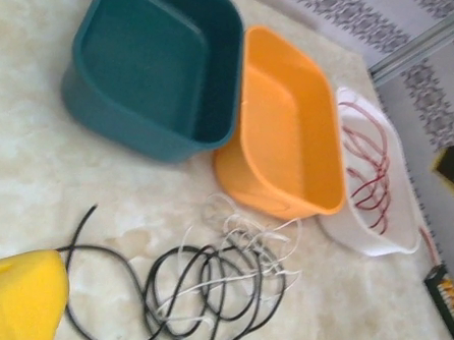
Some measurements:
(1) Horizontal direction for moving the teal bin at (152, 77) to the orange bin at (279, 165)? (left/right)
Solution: Right
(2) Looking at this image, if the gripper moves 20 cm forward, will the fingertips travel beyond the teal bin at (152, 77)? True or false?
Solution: False
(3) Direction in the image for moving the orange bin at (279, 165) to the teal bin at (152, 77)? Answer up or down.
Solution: Up
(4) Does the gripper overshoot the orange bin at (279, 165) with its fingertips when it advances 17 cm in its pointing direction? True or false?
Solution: False
